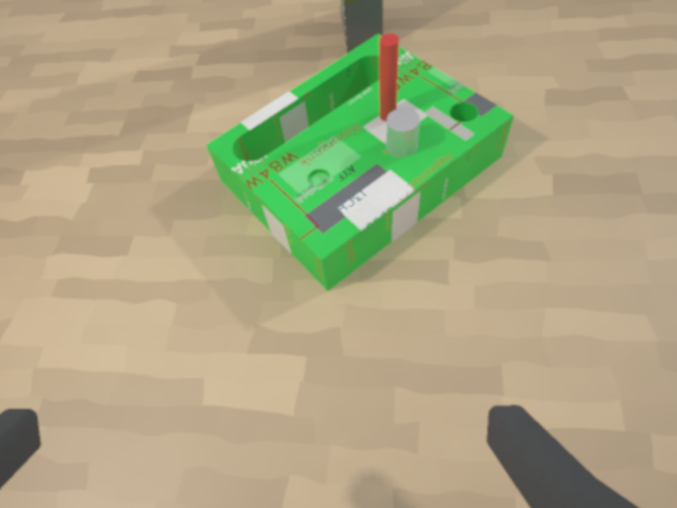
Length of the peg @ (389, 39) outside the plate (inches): 1.7
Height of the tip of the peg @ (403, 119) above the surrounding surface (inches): 0.7
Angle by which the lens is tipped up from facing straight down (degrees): 32
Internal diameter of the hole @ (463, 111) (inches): 0.5
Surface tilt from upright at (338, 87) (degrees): 0
